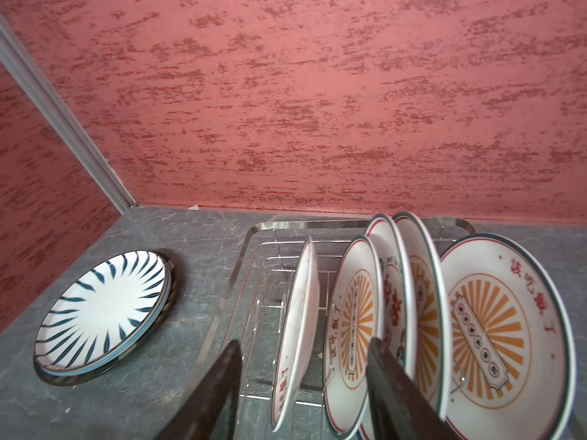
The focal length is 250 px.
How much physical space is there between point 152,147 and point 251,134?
0.26 meters

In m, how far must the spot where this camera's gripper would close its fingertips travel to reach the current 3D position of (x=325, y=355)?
0.26

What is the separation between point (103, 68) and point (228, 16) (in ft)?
0.96

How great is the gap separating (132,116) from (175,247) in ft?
0.91

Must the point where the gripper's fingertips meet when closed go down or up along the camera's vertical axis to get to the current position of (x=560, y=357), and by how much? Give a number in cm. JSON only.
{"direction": "down", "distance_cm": 3.7}

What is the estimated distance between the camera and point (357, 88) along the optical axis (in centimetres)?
37.3

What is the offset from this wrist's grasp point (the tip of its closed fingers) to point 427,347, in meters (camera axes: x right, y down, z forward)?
(0.089, 0.032, 0.071)

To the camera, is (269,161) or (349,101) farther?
(269,161)

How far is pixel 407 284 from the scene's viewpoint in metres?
0.17

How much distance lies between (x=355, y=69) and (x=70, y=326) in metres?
0.59

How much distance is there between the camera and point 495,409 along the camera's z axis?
0.21m

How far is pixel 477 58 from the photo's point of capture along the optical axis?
31.1cm

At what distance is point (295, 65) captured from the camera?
0.38m

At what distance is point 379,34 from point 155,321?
0.51 m

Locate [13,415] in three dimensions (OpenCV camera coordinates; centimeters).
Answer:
(-39.3, 25.8, 36.6)

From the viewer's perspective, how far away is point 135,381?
1.202 ft

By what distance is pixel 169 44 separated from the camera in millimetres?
407

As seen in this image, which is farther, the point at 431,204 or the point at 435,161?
the point at 431,204

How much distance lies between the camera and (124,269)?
1.607 ft

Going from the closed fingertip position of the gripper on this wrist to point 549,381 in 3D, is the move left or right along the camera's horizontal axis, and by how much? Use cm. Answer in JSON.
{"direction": "right", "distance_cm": 17.5}

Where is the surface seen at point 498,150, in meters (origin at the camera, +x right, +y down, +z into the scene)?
(0.325, -0.104, 0.379)

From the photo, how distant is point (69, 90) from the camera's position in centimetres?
53.6

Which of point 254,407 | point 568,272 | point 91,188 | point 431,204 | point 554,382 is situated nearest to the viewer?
point 554,382

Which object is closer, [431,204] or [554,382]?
[554,382]

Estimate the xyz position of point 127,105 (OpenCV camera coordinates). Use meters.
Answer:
(-0.343, -0.222, 0.517)

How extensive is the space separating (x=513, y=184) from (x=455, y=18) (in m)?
0.27

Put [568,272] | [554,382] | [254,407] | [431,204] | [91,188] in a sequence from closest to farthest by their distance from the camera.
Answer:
[554,382]
[254,407]
[568,272]
[431,204]
[91,188]
